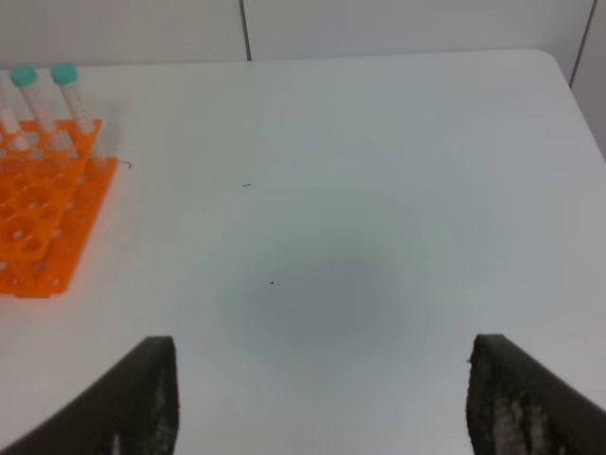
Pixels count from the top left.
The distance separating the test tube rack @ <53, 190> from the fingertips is 39 cm.
